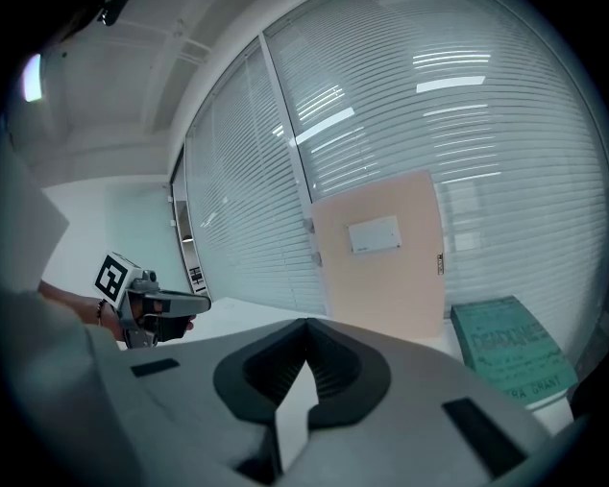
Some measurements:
Query: Report the depth value at the spot at pixel column 380, row 154. Answer in centimeters.
Result: 28
Query: For this image, is the camera closer to the spot at pixel column 279, row 142 or not, when compared with the spot at pixel column 341, row 271? Return a boolean.
Result: false
Query: Taking depth into account, what's the distance between the spot at pixel column 380, row 154 and the spot at pixel column 305, row 120 in centimeters?
Result: 25
Query: What is the depth value of the spot at pixel column 177, row 211 in centimeters?
Result: 157
Query: I'd like the distance from the camera to the spot at pixel column 305, row 120. Answer in centimeters.
Result: 36
